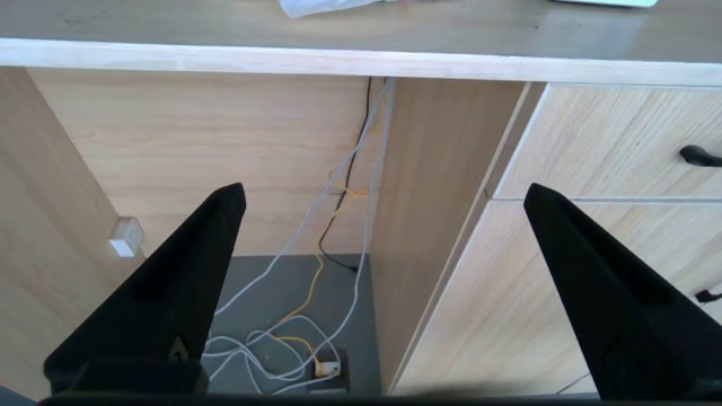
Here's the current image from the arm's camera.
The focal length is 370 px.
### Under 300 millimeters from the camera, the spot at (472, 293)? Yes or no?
no

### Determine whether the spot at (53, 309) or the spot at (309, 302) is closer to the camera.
The spot at (53, 309), by the look of it.

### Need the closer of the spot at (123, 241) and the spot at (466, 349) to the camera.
Closer: the spot at (466, 349)

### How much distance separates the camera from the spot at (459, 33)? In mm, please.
Its depth is about 270 millimeters.

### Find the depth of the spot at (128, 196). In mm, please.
Its depth is about 1010 millimeters.

